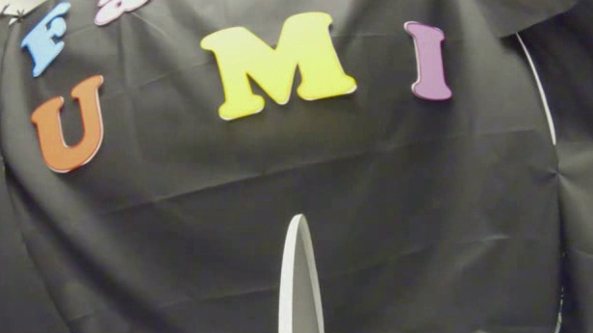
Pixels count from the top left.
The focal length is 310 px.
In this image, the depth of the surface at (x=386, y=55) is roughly 35.1in.
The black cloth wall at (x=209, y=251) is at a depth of 36.9in.
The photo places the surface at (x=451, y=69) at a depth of 35.6in.
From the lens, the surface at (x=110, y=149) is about 34.9in away.
